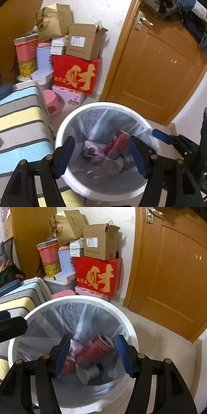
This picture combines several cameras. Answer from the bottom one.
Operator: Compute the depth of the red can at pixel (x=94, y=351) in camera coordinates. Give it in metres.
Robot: 0.194
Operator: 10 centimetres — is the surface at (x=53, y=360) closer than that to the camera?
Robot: yep
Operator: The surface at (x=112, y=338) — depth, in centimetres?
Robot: 21.4
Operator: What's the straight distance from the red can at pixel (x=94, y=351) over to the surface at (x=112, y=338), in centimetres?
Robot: 4.9
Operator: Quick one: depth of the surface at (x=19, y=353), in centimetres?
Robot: 12.1
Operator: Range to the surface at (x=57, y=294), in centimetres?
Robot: 81.4
